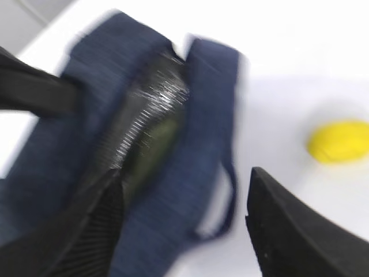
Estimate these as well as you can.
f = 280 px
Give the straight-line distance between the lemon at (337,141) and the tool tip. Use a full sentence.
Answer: The distance separating the lemon at (337,141) from the fingertips is 30.5 cm.
